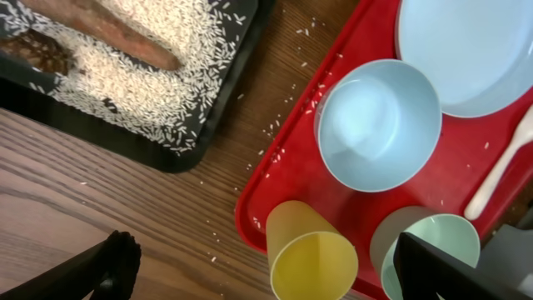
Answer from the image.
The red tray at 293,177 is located 196 millimeters from the end effector's fingertips.
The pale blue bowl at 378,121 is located 234 millimeters from the end effector's fingertips.
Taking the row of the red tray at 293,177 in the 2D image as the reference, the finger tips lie below it.
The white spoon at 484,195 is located 358 millimeters from the end effector's fingertips.
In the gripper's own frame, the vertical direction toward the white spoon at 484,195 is down.
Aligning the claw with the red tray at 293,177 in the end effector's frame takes 29 millimeters to the right and 81 millimeters down.
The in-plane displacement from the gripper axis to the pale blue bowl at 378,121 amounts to 118 millimeters to the right and 25 millimeters down.
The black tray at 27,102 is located 242 millimeters from the end effector's fingertips.
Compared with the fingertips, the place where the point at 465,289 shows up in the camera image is lower.
